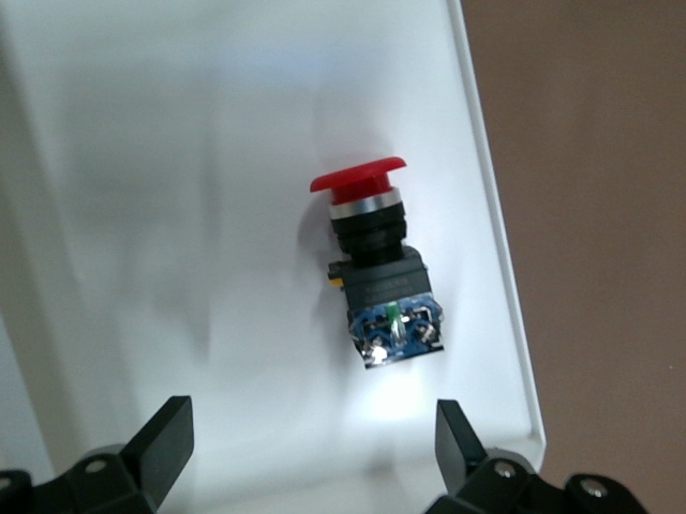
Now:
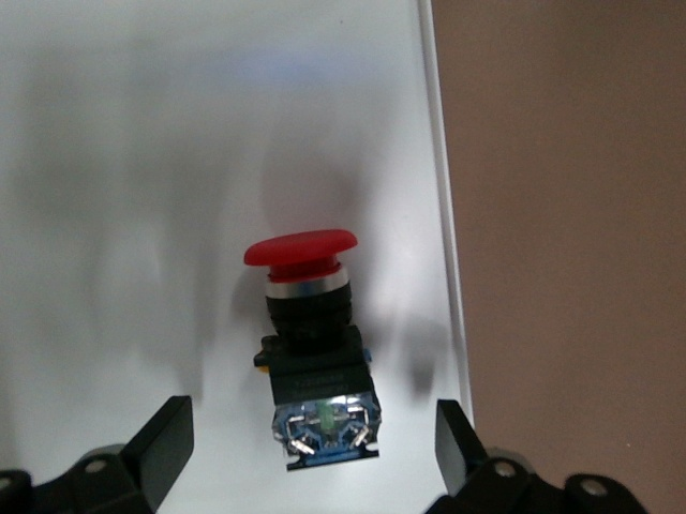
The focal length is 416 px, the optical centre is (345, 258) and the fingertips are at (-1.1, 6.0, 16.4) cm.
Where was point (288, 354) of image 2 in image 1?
[356, 267]
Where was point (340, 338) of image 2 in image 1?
[400, 250]
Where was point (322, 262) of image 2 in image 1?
[377, 182]
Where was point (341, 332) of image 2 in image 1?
[400, 245]
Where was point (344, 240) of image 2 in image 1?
[395, 162]
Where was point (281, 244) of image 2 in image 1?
[340, 173]
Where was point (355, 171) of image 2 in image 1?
[397, 108]
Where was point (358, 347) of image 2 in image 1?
[417, 256]
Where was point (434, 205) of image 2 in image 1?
[470, 131]
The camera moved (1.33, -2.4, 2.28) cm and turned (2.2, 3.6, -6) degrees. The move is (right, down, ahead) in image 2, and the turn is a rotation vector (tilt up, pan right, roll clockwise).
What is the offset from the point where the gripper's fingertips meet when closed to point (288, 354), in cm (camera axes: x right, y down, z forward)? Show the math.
In image 1: (356, 267)
Lens distortion: small
Corrected for the turn = (356, 267) rotated by (-2.2, -3.6, 6) degrees = (328, 283)
Shift in y = 283 - 354 = -71 px
Pixels from centre = 283 - 258 = 25 px
Depth = (focal length * move down - pixels from centre * move ahead) / shift = (416 * (-2.4) - 25 * 2.28) / (-71) = (-998.4 - 57) / (-71) = -1055.4 / (-71) = 14.9 cm
Right of the camera = (x - centre x) * depth / focal length = (288 - 345) * 14.9 / 416 = -2.0 cm
Down from the camera = (y - centre y) * depth / focal length = (354 - 258) * 14.9 / 416 = 3.4 cm
Offset = (right, down, depth) - fingertips = (-2.0, 3.4, 14.9) - (-1.1, 6.0, 16.4) = (-0.9, -2.6, -1.5) cm
Would closing now pinch that exact spot? no
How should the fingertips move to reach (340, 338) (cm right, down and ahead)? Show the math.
In image 1: (400, 250)
Lens distortion: small
Corrected for the turn = (400, 250) rotated by (-2.2, -3.6, 6) degrees = (373, 270)
Shift in y = 270 - 338 = -68 px
Pixels from centre = 270 - 258 = 12 px
Depth = (focal length * move down - pixels from centre * move ahead) / shift = (416 * (-2.4) - 12 * 2.28) / (-68) = (-998.4 - 27.36) / (-68) = -1025.76 / (-68) = 15.1 cm
Right of the camera = (x - centre x) * depth / focal length = (340 - 345) * 15.1 / 416 = -0.2 cm
Down from the camera = (y - centre y) * depth / focal length = (338 - 258) * 15.1 / 416 = 2.9 cm
Offset = (right, down, depth) - fingertips = (-0.2, 2.9, 15.1) - (-1.1, 6.0, 16.4) = (0.9, -3.1, -1.3) cm
Would closing now pinch that exact spot? no
